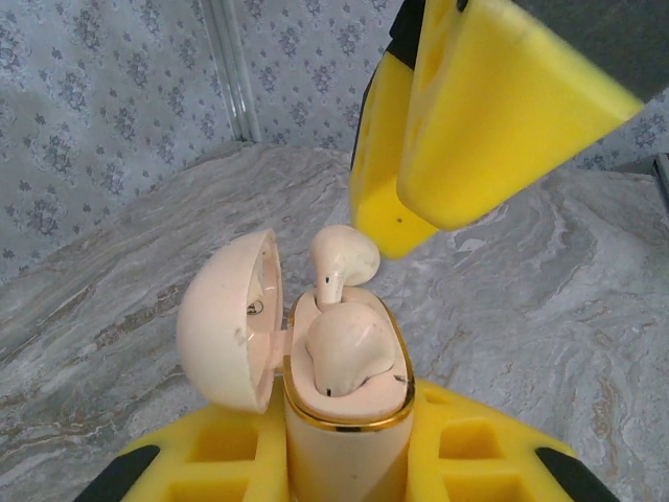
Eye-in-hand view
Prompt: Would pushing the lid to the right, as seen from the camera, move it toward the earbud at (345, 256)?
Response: yes

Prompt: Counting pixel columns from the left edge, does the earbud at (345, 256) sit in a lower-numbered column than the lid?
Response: no

